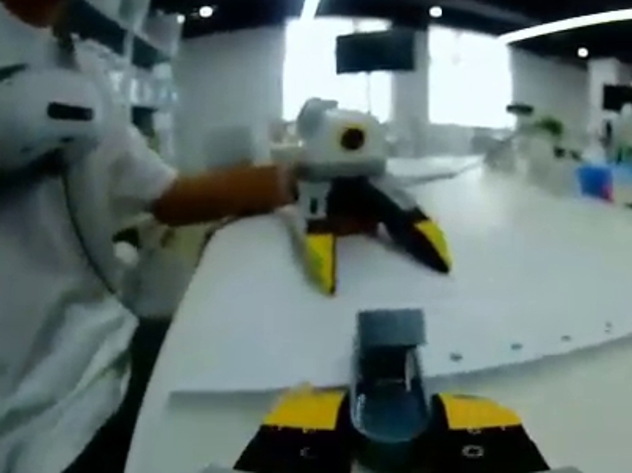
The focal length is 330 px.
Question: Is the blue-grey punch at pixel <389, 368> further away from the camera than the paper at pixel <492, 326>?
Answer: No.

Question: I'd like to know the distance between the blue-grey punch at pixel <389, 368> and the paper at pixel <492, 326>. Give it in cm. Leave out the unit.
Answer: 9.3

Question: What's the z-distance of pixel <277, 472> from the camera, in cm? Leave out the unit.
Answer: 6.4

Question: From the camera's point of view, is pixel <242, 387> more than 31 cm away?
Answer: No.

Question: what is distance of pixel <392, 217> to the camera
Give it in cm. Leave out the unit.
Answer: 29.8

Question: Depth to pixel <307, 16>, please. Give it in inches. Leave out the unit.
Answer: 155.3

